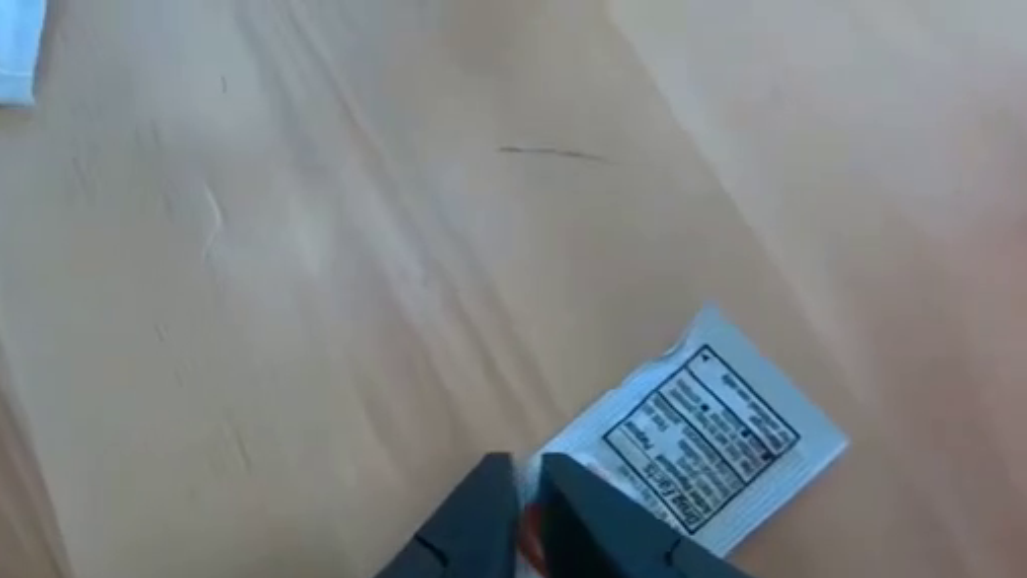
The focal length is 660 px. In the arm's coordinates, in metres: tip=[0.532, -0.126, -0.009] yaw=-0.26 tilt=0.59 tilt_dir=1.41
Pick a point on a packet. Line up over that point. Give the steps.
Packet: pixel (697, 430)
Going straight down, the gripper lands at: (532, 477)
Gap right in the picture ≈ 0.026 m
Gap up in the picture ≈ 0.007 m
Picture right, in the arm's axes = (cos(yaw), sin(yaw)) = (cos(-0.26), sin(-0.26)) = (0.966, -0.257)
Picture up, in the arm's axes = (-sin(yaw), cos(yaw)) = (0.257, 0.966)
Move = gap right × picture right + gap up × picture up = 0.026 × (0.966, -0.257) + 0.007 × (0.257, 0.966) = (0.027, 0.000) m
New position = tip + move = (0.532, -0.126) + (0.027, 0.000) = (0.559, -0.126) m
Length of the move = √(0.027² + 0.000²) = 0.027 m
Already lined up (within 0.02 m)? 0.027 ≥ 0.02, so no
